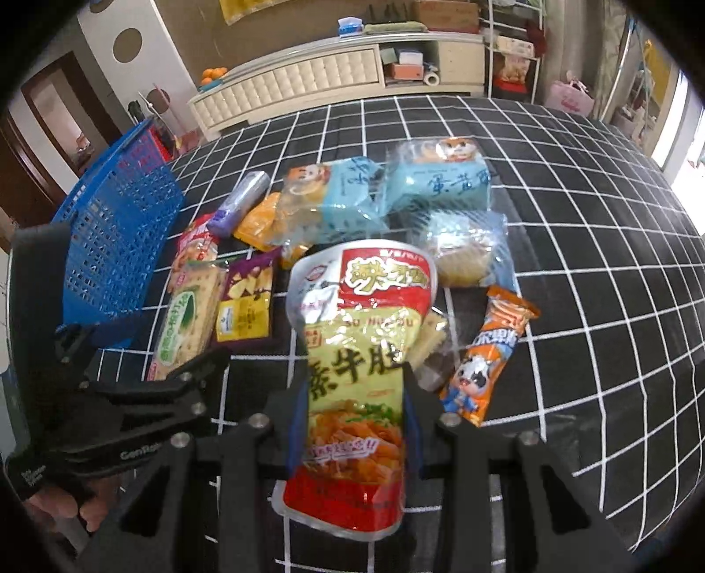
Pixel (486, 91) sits 41 inches from the camera.
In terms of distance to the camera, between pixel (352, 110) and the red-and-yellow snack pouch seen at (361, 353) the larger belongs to pixel (352, 110).
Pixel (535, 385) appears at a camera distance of 5 inches.
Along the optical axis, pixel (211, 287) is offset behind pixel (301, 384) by 4 inches.
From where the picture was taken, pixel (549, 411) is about 5 inches away.
